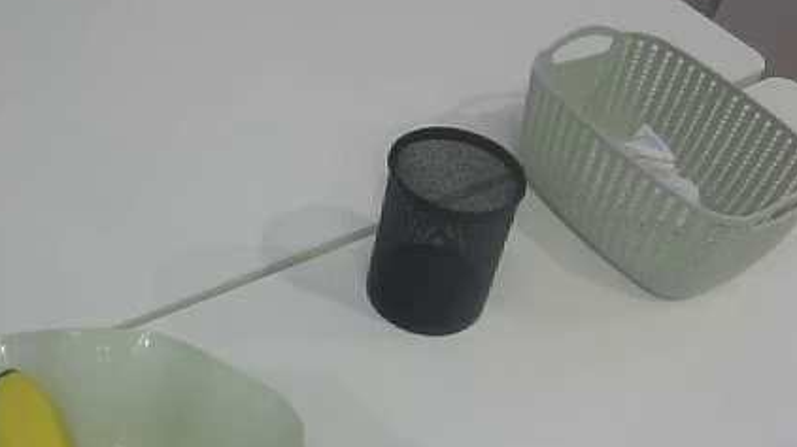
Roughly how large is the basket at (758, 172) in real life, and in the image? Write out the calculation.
Actual span ≈ 21.4 cm
Edges: (535, 63), (769, 250)
Apparent span = √((769 - 535)² + (250 - 63)²) = 300 px
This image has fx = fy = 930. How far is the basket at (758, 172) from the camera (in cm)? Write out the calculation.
Distance from the camera = focal length · actual span / apparent span = 930 · 21.4 / 300 = 66.3 cm
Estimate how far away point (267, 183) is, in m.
0.657
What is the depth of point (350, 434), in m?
0.521
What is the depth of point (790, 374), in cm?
64.2
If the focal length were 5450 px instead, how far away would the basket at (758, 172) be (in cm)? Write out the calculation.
Distance from the camera = focal length · actual span / apparent span = 5450 · 21.4 / 300 = 388.8 cm
